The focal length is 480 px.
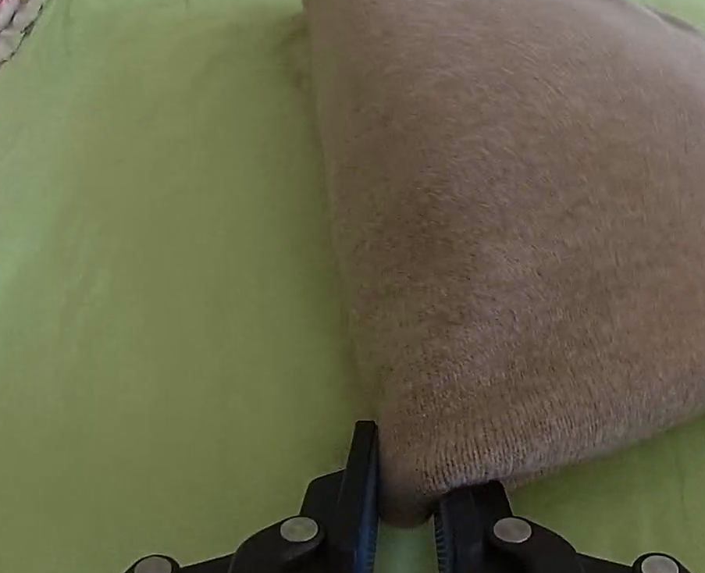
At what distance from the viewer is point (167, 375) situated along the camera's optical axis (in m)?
0.132

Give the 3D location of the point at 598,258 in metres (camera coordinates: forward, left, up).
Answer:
(0.106, -0.059, 0.007)

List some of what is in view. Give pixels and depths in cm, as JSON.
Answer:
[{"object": "beige knitted garment", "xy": [555, 225], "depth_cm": 10.9}, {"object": "green bed sheet", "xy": [62, 297], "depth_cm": 15.6}]

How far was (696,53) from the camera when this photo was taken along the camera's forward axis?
168mm

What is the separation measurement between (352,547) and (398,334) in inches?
1.94

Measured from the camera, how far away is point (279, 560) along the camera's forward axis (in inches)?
2.64

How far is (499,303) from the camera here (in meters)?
0.102

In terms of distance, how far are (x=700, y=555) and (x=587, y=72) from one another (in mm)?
152

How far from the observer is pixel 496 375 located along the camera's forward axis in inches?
3.79

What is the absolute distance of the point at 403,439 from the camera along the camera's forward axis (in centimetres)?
9.5

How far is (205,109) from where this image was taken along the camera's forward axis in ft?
0.729

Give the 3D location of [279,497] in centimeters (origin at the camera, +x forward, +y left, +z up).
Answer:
(11.0, 1.9, -5.2)

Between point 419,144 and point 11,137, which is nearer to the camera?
point 419,144

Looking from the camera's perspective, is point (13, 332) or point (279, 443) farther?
point (13, 332)

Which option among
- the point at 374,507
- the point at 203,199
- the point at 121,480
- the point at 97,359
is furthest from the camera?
the point at 203,199

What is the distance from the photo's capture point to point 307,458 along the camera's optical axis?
117mm

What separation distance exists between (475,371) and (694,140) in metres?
0.112
